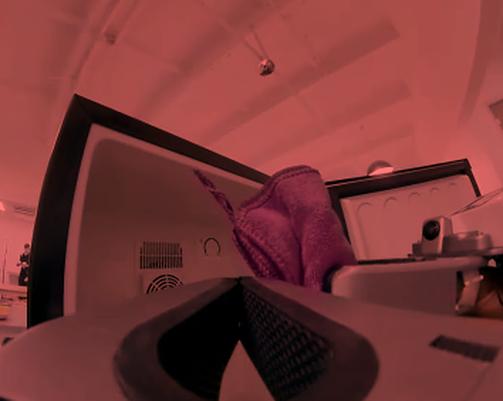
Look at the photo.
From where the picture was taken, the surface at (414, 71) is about 2.67 metres away.
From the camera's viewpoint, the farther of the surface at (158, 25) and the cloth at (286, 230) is the surface at (158, 25).
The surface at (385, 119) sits 3.71 metres from the camera.
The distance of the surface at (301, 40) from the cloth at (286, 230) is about 3.10 metres.
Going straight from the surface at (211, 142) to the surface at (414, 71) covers 3.89 metres.
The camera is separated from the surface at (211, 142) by 4.06 metres.
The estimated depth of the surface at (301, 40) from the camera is 2.31 metres.
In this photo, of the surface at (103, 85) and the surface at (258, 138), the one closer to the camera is the surface at (103, 85).
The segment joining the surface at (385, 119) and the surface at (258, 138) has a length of 2.61 metres.
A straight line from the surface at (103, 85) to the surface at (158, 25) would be 1.30 metres long.
